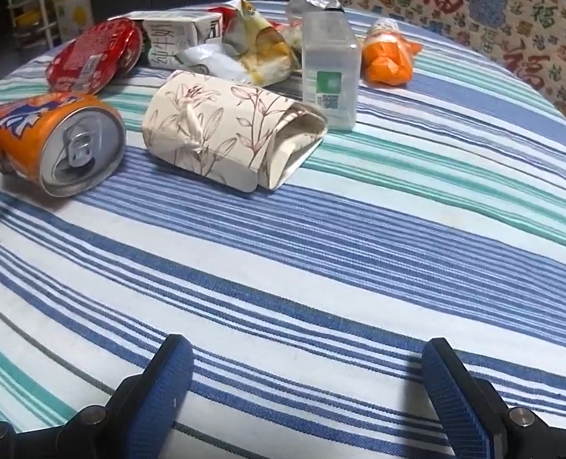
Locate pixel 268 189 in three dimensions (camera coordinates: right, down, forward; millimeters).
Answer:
(-7, -20, 181)

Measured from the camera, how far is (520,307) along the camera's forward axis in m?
0.134

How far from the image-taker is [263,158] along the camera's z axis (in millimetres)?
165

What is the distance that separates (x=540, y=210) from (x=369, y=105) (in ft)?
0.454

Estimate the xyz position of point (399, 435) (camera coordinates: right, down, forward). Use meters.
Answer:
(0.038, 0.068, 0.102)

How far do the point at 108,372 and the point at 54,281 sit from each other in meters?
0.057

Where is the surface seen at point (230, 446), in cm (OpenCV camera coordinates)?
(-1.8, 6.9, 10.1)

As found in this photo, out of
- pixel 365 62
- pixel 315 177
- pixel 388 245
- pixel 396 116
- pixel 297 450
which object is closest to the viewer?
pixel 297 450

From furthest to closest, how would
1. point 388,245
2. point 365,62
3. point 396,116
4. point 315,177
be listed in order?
point 365,62 → point 396,116 → point 315,177 → point 388,245

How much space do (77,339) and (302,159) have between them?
14.4cm

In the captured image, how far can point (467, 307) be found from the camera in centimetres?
13.5

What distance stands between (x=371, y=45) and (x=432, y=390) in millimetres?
258

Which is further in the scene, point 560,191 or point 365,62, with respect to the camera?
point 365,62

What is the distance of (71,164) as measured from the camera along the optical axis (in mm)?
166

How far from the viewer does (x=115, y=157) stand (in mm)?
188

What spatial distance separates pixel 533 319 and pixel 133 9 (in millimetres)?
1454

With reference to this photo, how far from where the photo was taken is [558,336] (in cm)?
12.3

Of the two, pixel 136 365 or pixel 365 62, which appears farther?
pixel 365 62

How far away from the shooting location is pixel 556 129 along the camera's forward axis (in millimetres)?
256

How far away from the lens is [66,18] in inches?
51.79

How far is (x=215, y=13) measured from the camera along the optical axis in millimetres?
261

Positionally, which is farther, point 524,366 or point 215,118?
point 215,118

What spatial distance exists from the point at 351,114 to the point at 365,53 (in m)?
0.095
